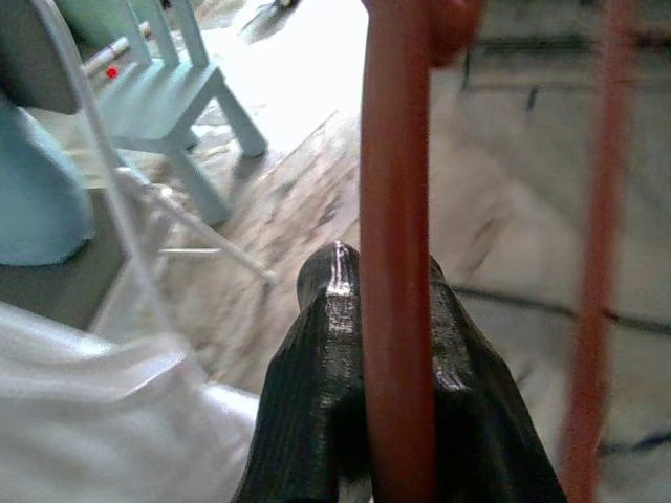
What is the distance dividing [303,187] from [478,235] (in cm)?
45.4

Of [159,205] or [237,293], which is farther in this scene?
[237,293]

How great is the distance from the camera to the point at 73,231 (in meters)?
0.54

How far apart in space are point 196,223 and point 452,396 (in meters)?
0.67

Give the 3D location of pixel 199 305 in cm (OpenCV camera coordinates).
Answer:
(-31.3, 13.2, 97.2)

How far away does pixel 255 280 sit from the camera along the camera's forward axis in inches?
38.51

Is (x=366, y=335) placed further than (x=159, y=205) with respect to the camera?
No

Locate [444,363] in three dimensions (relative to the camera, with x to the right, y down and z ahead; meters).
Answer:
(0.015, 0.017, 0.061)

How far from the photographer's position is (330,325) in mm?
65

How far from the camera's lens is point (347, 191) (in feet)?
3.50

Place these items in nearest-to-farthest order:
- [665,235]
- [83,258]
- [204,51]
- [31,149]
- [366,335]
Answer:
[366,335]
[31,149]
[83,258]
[665,235]
[204,51]

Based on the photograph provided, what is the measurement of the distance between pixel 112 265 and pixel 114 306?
58mm

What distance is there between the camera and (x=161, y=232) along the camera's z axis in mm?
605

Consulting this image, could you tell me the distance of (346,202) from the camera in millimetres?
1048

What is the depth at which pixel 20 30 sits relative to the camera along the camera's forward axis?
41.6 cm

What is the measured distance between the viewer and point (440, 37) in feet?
0.20

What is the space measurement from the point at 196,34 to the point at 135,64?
0.24 m

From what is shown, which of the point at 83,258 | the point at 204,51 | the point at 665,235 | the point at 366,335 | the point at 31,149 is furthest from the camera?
the point at 204,51

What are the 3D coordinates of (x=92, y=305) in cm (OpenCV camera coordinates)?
(-30.1, 7.1, 52.1)

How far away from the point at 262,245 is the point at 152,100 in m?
0.42

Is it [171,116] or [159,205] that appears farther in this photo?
[171,116]

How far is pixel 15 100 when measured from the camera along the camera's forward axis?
1.504 ft

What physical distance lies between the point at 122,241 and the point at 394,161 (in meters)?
0.60
